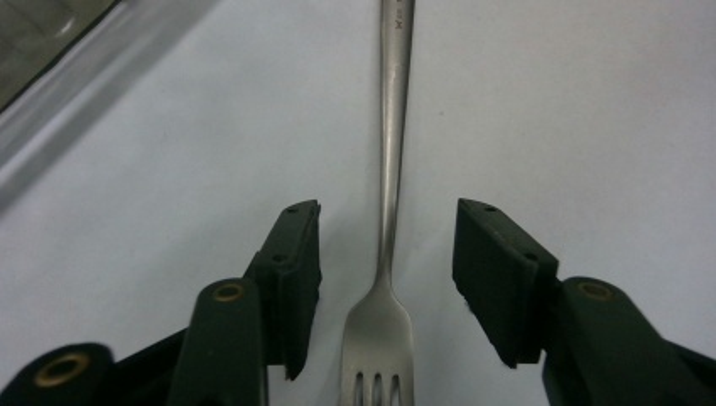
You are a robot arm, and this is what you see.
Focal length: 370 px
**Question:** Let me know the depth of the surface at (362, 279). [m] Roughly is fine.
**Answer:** About 0.12m from the camera.

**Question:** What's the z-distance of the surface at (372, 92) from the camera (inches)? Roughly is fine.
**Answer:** The camera is 5in from the surface at (372, 92).

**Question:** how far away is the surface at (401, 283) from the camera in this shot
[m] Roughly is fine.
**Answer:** 0.13m or so.

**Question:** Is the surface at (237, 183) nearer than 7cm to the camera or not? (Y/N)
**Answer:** N

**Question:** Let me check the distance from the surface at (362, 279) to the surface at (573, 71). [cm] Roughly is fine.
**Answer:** Somewhere around 12cm.

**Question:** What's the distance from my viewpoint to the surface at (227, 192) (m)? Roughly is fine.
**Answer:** 0.12m, roughly.

